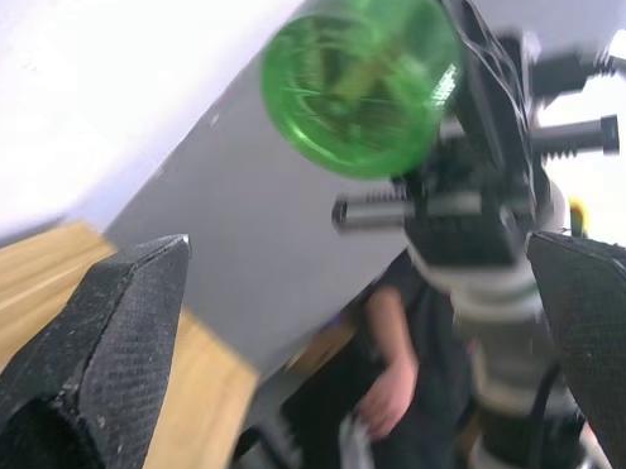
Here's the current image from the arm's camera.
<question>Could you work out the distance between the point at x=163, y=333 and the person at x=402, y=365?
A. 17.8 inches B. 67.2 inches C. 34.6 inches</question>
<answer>C. 34.6 inches</answer>
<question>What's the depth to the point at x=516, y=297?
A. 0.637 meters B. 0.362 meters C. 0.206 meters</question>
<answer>C. 0.206 meters</answer>
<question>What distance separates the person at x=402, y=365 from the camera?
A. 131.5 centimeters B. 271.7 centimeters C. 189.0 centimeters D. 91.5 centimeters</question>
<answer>D. 91.5 centimeters</answer>
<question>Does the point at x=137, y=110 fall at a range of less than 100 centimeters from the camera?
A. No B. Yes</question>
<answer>B. Yes</answer>
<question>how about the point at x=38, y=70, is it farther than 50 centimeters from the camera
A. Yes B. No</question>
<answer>B. No</answer>
